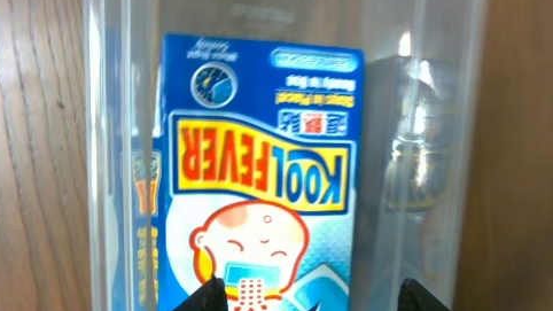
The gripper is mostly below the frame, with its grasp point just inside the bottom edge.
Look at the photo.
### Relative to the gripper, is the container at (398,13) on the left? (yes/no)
no

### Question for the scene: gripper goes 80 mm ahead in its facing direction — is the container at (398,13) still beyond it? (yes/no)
yes

